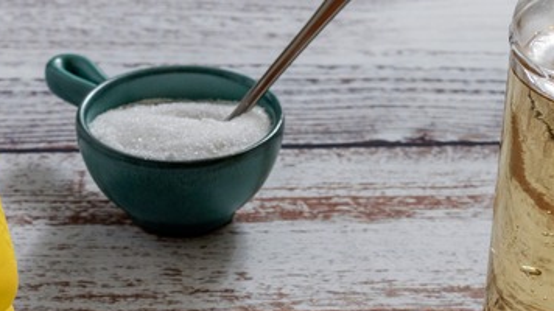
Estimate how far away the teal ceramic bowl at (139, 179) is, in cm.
89.3
